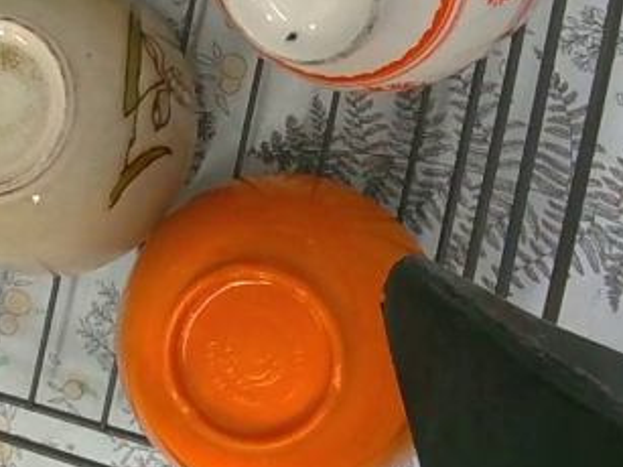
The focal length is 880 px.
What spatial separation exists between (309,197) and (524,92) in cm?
10.2

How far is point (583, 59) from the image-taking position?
338 mm

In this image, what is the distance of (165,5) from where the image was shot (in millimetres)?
350

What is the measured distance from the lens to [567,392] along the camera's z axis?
95 millimetres

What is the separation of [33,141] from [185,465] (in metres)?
0.113

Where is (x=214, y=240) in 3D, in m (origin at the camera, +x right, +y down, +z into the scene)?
(-0.032, 0.002, 0.281)

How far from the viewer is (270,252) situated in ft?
0.893

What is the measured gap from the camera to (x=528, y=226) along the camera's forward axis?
340mm

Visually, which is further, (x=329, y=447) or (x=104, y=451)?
(x=104, y=451)

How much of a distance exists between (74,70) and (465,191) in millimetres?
154

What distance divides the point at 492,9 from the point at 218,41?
12.8cm

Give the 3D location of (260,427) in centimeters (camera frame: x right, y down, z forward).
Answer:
(-1.6, 5.7, 26.8)

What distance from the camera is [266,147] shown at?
1.138 ft

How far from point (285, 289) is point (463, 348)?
14.8cm

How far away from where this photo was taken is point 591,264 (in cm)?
33.8

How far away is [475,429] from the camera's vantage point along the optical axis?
11.8 cm

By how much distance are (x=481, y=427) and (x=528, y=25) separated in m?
0.252

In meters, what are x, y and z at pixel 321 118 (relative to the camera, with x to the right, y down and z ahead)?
(0.003, -0.045, 0.345)

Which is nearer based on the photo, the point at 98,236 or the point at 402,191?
the point at 98,236

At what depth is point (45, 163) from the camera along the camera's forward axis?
26.3 centimetres

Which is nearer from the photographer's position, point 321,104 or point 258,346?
point 258,346
